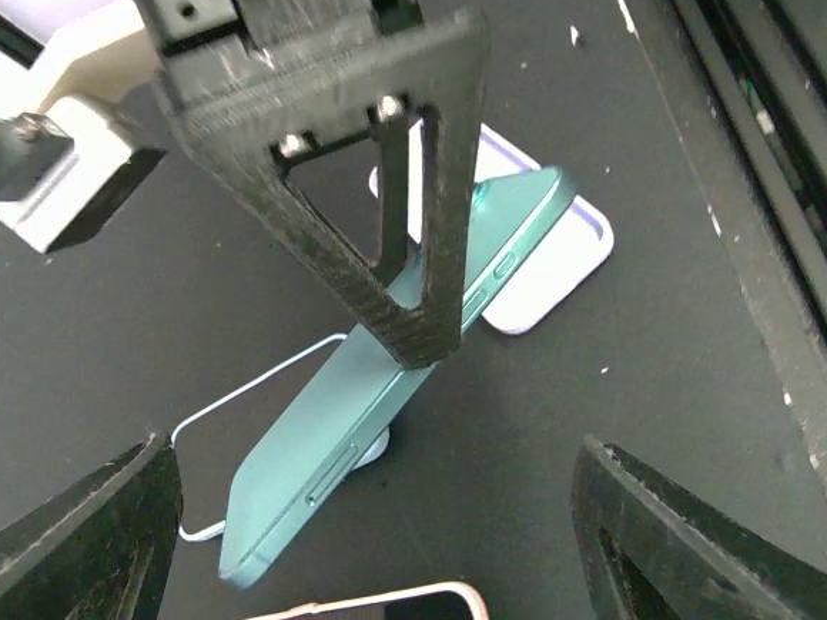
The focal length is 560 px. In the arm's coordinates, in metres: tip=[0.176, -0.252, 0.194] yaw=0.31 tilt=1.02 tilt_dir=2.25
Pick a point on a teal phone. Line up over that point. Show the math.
Teal phone: at (360, 391)
Going straight down, the gripper lands at: (601, 530)
Offset right in the image ≈ -0.033 m
Offset up in the image ≈ 0.032 m
Image right, in the arm's axes = (cos(yaw), sin(yaw)) = (cos(0.31), sin(0.31)) = (0.952, 0.305)
Image up, in the arm's axes = (-sin(yaw), cos(yaw)) = (-0.305, 0.952)
Move = offset right × image right + offset up × image up = -0.033 × (0.952, 0.305) + 0.032 × (-0.305, 0.952) = (-0.041, 0.020) m
Target = tip + move = (0.176, -0.252) + (-0.041, 0.020) = (0.135, -0.232) m
Length of the move = √((-0.041)² + 0.020²) = 0.046 m
Lined up before moving (within 0.02 m)? 0.046 ≥ 0.02, so no
